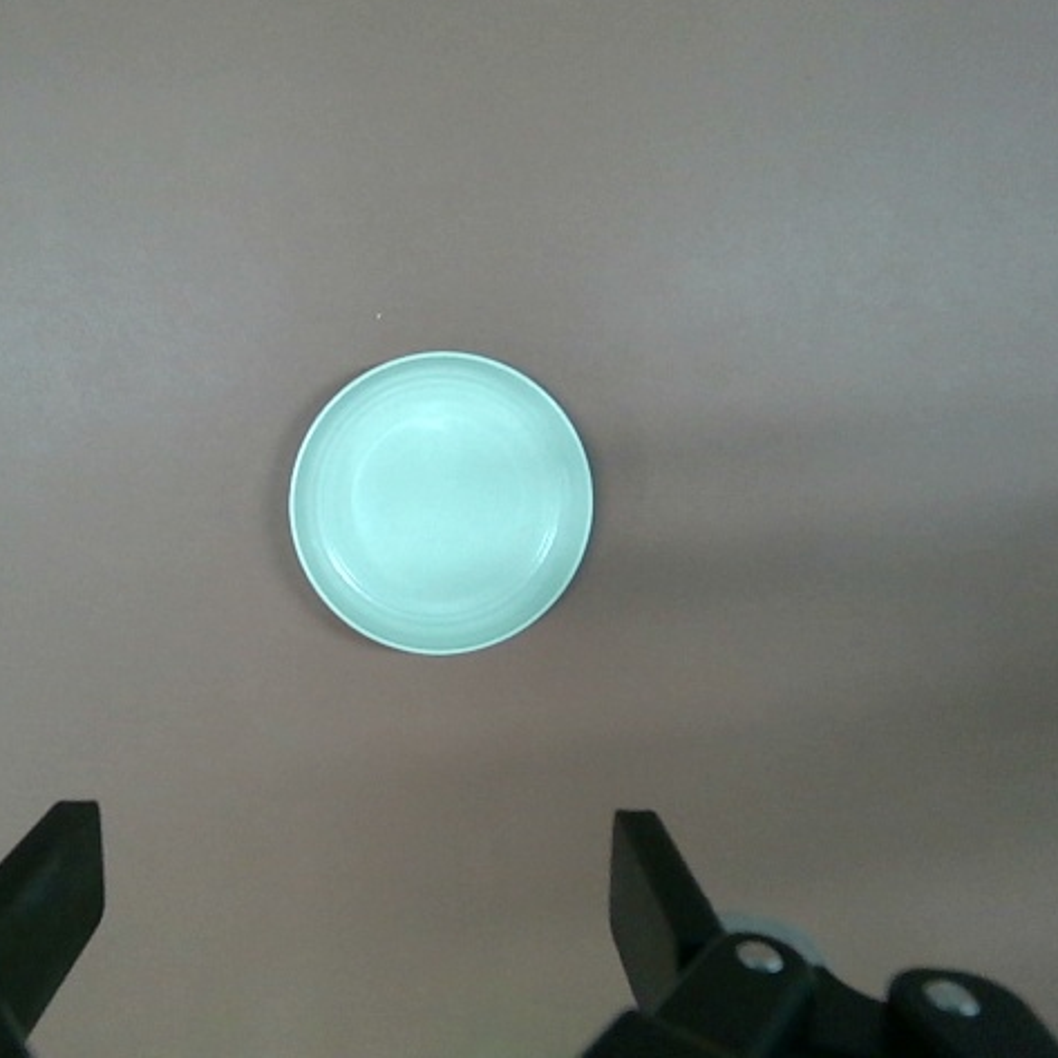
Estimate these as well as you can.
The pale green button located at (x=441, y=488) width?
178 mm.
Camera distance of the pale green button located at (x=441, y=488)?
529 mm.
